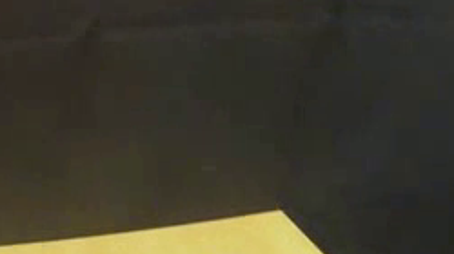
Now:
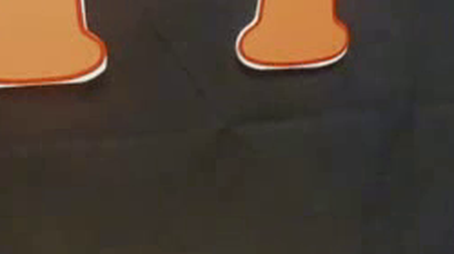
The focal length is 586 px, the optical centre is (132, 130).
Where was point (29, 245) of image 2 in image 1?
out of view
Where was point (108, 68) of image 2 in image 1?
out of view
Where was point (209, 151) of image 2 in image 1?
[74, 61]
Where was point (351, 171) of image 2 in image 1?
[255, 89]
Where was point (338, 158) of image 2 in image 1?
[236, 73]
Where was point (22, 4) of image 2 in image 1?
out of view
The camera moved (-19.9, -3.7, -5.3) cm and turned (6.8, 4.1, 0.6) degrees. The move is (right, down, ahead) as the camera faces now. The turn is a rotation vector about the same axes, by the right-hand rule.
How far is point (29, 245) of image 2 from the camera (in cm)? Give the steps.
Match in image 1: out of view, so can't triangulate
Depth by eye ≈ 66.7 cm
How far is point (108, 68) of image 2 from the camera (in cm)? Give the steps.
Match in image 1: out of view, so can't triangulate
Depth by eye ≈ 61.4 cm
